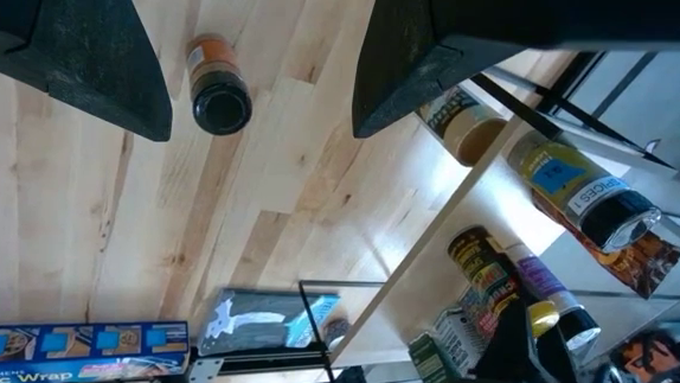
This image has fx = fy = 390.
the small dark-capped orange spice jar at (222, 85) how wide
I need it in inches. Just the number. 1.6
